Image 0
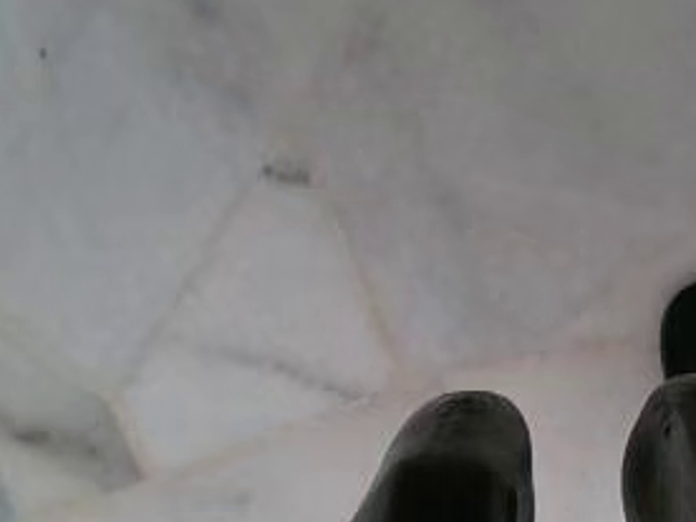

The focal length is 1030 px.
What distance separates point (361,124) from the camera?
Around 0.673 m.
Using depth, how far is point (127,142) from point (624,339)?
Estimated: 0.355 m.
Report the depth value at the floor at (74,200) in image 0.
It's roughly 0.738 m from the lens.
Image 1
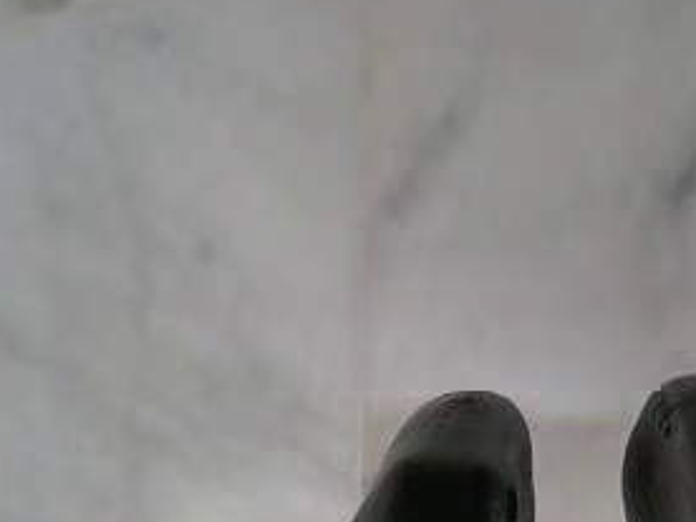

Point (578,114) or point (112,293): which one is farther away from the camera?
That would be point (112,293).
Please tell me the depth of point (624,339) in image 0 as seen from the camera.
Maybe 0.622 m.
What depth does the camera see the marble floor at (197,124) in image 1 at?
Depth: 0.736 m.
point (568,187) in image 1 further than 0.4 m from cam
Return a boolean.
True
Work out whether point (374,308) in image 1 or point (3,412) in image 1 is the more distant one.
That's point (3,412) in image 1.
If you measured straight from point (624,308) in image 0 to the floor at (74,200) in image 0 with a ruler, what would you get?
0.378 m
